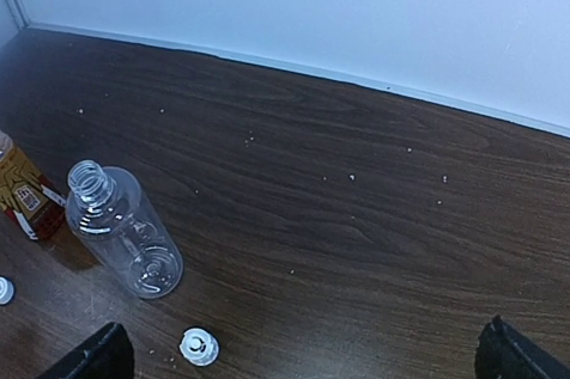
> Tell me how far into the scene the white bottle cap seen at (199, 348) sits, measured from the camera.
32.1 cm
> Sideways adjustment for the white bottle cap seen at (199, 348)?
9.1 cm to the left
